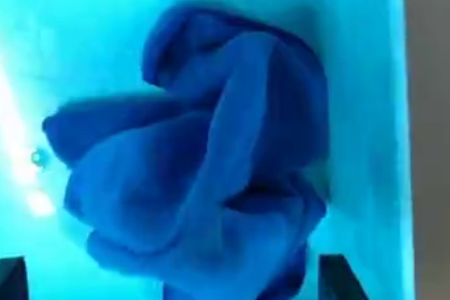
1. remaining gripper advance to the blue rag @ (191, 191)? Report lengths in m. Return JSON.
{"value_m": 0.057}
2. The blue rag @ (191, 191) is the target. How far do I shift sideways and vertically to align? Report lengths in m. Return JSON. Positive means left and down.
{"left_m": -0.002, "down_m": -0.003}
